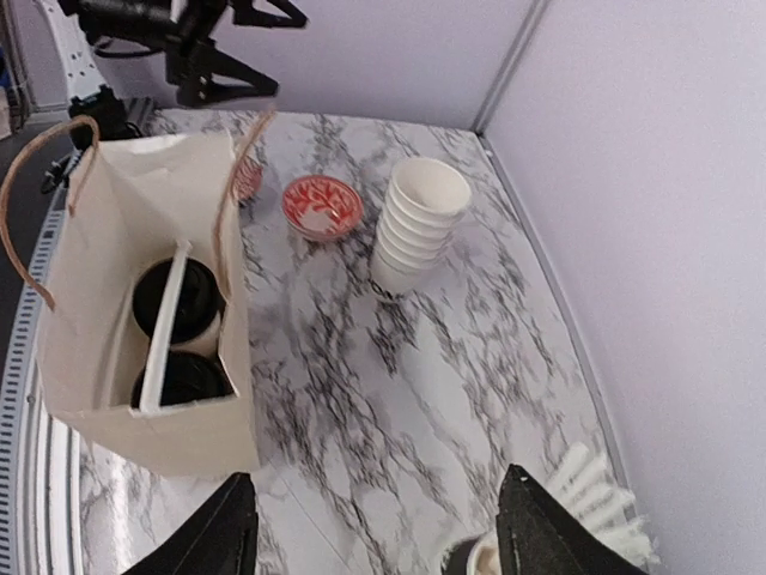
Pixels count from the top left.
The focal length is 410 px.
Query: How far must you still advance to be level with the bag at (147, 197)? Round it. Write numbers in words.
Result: ten inches
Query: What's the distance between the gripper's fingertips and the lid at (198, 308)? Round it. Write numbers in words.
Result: twelve inches
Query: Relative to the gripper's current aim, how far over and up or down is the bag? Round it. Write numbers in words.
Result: eight inches to the left, one inch up
